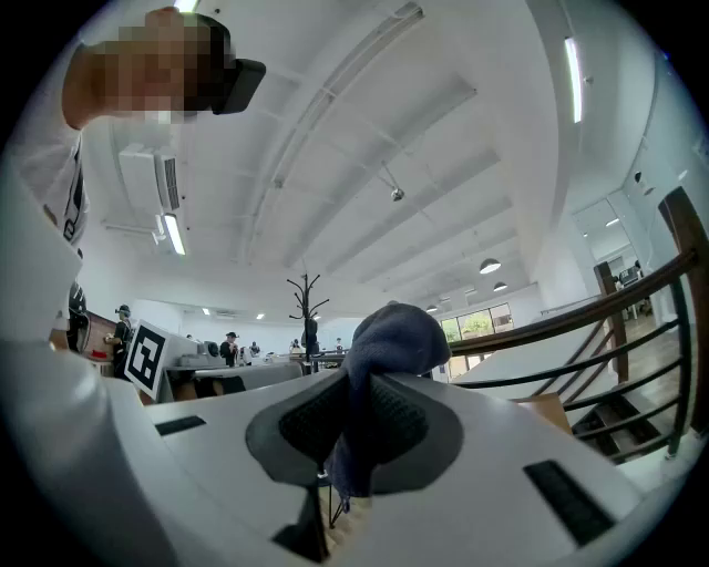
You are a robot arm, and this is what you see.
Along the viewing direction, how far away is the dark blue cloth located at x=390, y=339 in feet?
0.4 ft.
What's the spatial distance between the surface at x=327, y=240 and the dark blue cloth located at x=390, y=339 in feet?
16.0 ft.
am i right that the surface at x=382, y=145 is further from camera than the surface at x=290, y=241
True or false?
False.
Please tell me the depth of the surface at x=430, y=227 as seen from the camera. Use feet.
15.0 ft.
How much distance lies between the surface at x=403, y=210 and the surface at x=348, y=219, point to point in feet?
4.8 ft.
